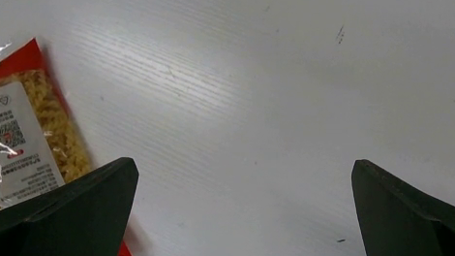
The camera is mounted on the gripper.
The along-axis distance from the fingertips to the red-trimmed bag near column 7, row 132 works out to 11.7 cm.
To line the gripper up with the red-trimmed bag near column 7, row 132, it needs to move 21.0 cm to the left.
